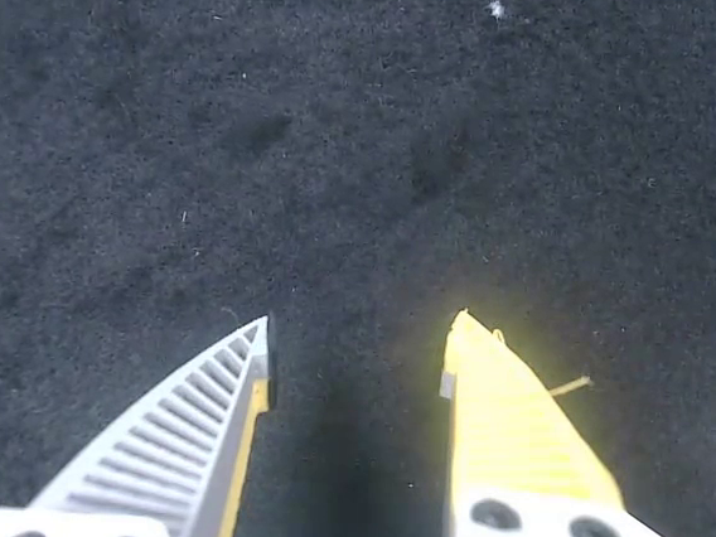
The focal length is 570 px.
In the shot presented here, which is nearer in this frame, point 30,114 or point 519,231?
point 30,114

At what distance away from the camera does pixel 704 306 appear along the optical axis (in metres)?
0.196

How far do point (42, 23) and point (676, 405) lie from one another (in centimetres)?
22.6

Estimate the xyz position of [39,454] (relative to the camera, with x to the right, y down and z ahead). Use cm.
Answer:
(-8.2, 4.8, 14.6)

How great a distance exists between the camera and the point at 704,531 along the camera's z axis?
183mm

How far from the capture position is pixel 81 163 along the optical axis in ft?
0.521

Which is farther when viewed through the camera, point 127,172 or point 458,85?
point 458,85

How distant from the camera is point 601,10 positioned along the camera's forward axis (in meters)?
0.207

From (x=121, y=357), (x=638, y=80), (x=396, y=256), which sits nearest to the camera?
(x=121, y=357)

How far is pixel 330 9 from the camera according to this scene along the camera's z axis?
18.3 cm

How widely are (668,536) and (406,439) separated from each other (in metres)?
0.087

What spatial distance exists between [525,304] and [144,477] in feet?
0.427

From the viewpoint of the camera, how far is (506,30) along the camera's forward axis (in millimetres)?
196

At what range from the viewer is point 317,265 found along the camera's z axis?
169mm

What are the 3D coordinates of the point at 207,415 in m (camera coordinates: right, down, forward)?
(-0.026, 0.025, 0.097)

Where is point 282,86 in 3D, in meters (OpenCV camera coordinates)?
(-0.023, -0.056, 0.175)

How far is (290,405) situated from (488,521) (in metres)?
0.090

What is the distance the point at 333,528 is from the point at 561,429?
86mm

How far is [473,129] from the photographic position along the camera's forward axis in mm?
187

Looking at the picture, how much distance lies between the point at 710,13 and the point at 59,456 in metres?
0.264

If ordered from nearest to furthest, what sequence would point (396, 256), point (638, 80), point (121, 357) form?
point (121, 357)
point (396, 256)
point (638, 80)

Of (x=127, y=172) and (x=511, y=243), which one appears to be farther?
(x=511, y=243)

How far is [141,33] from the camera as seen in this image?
0.168 meters
